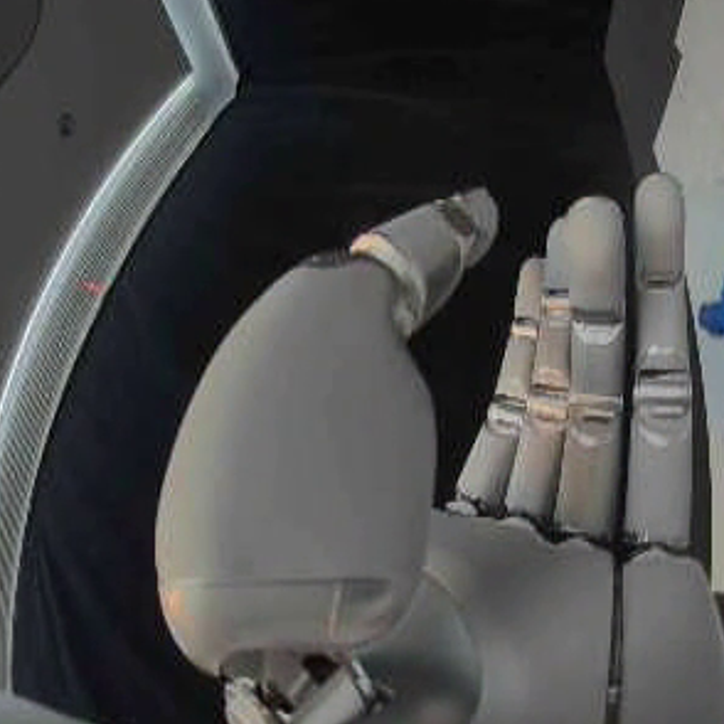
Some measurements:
- the camera and point (166, 178) less than 2800 millimetres apart?
= yes
- Pick the farther one: point (237, 151) or point (705, 252).
= point (237, 151)
- Could you figure out which of point (673, 119) and point (252, 97) is farther away?
= point (252, 97)
- i need the depth for point (242, 109)
Report lengths in mm. Leave out the unit.
= 1256
- How far would I have to move to get from point (166, 178) to point (705, 252) in a straight line? Report lengths in mm. Leave out the unit.
= 1623
